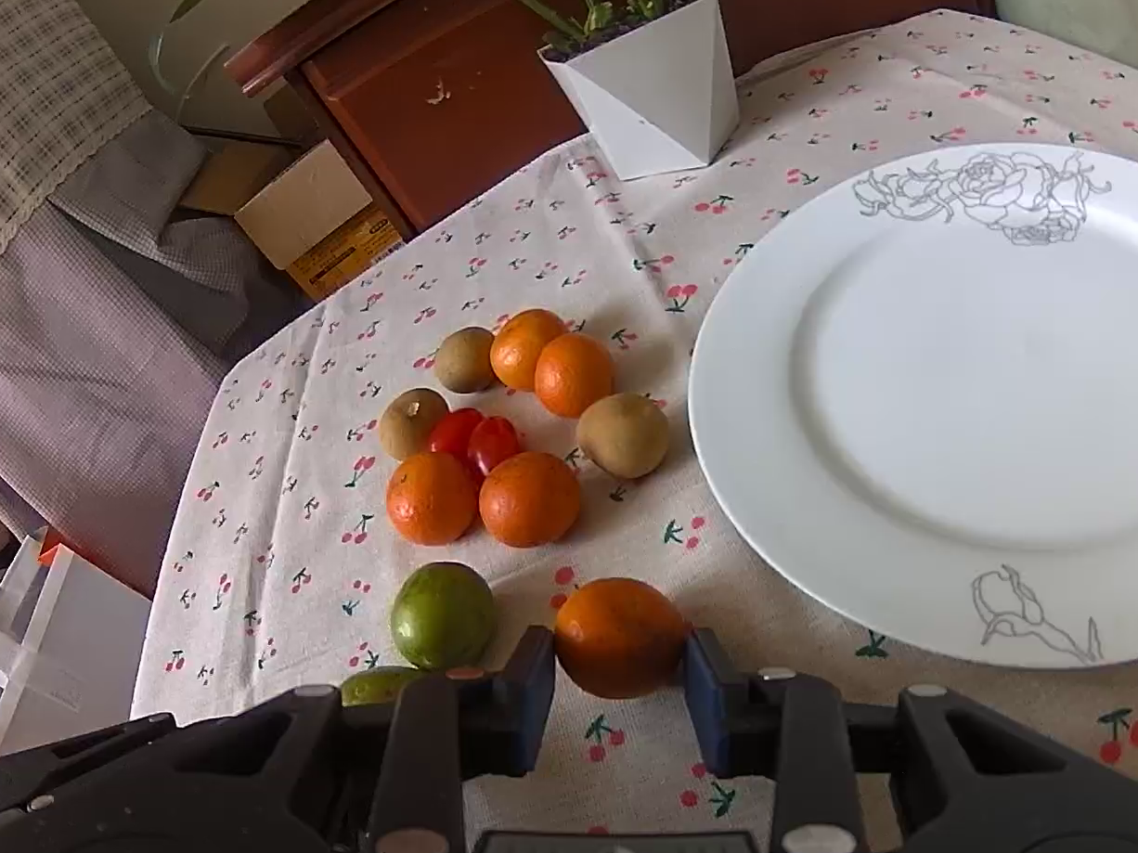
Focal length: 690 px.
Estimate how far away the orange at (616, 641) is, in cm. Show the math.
Actual size: about 2.5 cm
Opposite edges: (598, 697), (637, 580)
Size in pixels = sqrt((637 - 598)^2 + (697 - 580)^2) = 123 px
Distance from the camera = focal length * actual size / size in pixels = 690 * 2.5 / 123 = 14.0 cm
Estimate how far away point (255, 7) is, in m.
0.579
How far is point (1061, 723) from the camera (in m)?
0.122
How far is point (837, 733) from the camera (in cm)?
7.8
